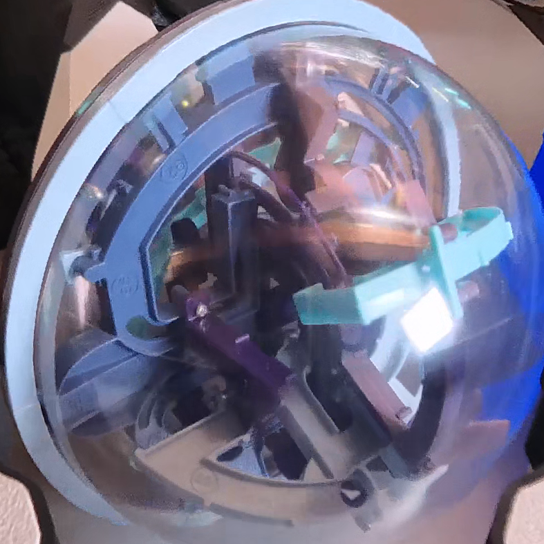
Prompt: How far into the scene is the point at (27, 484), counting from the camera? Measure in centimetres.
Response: 7.6 cm.

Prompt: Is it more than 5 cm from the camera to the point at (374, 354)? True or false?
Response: True.

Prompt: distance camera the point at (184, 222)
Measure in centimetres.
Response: 12.5 cm.

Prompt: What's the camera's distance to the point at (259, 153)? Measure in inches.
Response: 5.0 in.

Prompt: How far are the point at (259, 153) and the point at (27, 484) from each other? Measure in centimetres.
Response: 8.1 cm.

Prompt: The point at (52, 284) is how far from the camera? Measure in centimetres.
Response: 12.0 cm.

